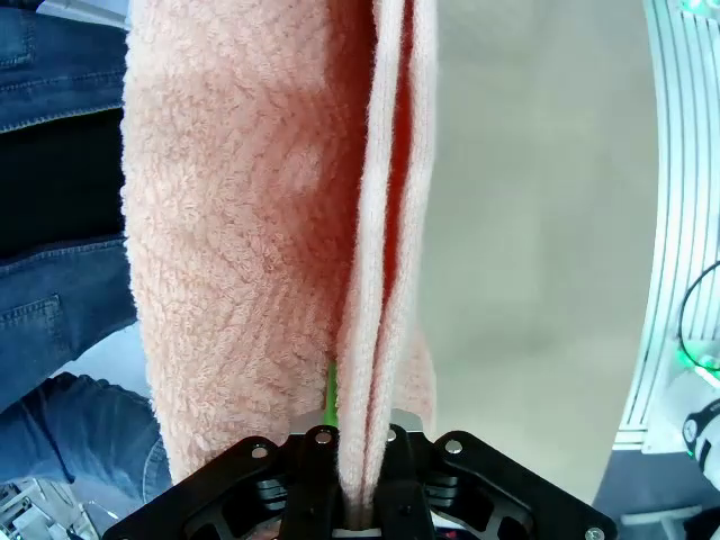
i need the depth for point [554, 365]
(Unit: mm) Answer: 507 millimetres
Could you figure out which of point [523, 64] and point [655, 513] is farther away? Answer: point [655, 513]
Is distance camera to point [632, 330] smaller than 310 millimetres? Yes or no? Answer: no
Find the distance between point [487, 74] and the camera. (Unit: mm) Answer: 452 millimetres
